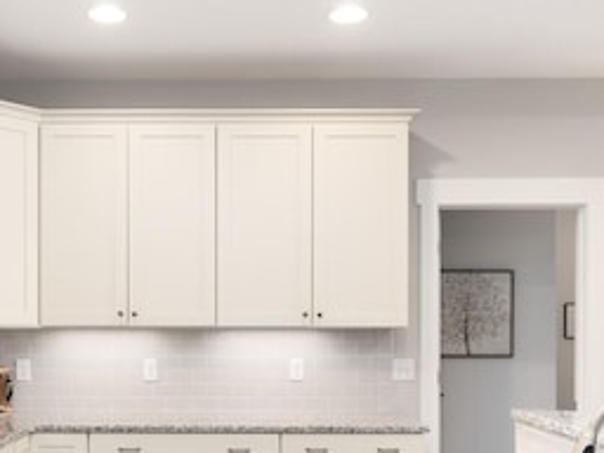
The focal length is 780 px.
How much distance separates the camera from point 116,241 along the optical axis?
3.92 metres

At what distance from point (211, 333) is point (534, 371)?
2.93 metres

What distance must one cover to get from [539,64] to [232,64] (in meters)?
1.58

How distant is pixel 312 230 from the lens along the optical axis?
13.2 ft

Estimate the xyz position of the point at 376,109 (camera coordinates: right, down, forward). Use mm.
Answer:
(358, -574, 4170)

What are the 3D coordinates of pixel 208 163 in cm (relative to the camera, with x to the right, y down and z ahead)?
(-48, -31, 401)

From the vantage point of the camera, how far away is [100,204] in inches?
155

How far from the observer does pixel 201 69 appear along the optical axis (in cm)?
421

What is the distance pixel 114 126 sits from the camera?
13.1ft

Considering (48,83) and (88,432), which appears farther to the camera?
(48,83)

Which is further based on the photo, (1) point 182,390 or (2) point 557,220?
(2) point 557,220

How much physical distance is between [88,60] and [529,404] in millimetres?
4128

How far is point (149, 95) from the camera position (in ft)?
14.3

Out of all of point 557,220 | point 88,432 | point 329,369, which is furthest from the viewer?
point 557,220

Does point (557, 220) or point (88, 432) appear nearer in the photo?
point (88, 432)

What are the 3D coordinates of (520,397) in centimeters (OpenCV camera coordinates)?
(163, 131, 604)

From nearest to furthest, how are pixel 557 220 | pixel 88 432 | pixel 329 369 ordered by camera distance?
pixel 88 432 → pixel 329 369 → pixel 557 220

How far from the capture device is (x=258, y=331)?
4221 mm

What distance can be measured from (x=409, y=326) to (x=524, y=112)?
4.36ft

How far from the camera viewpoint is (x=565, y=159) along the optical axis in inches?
179

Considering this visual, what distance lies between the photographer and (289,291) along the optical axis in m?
3.97

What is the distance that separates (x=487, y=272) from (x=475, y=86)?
2012 millimetres

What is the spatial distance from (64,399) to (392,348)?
1811 mm
